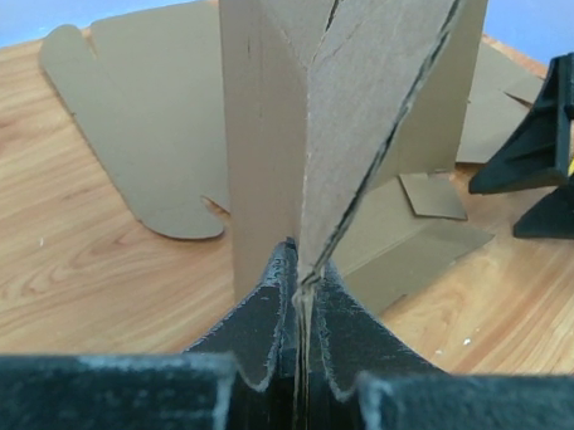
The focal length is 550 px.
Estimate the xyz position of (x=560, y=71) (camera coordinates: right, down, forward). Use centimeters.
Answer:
(20.5, -10.8, 39.4)

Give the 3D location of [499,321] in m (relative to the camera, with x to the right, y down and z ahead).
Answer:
(0.168, 0.084, 0.427)

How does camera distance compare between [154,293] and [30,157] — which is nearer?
[154,293]

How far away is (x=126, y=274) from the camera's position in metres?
0.419

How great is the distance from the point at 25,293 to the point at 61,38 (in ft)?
1.159

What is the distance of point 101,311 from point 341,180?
329 mm

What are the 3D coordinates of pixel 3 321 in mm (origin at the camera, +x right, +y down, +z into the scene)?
(-193, 72, 380)

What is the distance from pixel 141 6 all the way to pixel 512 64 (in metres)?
0.503

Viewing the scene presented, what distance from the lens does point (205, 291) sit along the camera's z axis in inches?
16.37

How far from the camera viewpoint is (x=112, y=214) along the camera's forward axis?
1.510 feet

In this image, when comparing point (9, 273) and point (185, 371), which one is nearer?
point (185, 371)

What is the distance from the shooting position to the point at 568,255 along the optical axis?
1.595 ft

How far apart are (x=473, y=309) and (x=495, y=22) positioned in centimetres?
58.2

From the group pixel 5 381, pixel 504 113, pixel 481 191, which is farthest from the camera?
pixel 504 113

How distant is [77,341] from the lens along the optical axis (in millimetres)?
376

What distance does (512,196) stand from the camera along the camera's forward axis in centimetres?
53.7

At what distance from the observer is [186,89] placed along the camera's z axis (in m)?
0.594

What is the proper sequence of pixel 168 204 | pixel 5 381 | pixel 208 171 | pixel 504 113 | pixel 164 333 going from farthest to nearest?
pixel 504 113
pixel 208 171
pixel 168 204
pixel 164 333
pixel 5 381

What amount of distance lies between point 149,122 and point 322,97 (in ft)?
1.481

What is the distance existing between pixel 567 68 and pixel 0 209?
45.7cm

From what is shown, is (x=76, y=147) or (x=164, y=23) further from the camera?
(x=164, y=23)

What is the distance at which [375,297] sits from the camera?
0.430 m

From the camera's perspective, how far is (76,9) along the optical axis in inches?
25.90
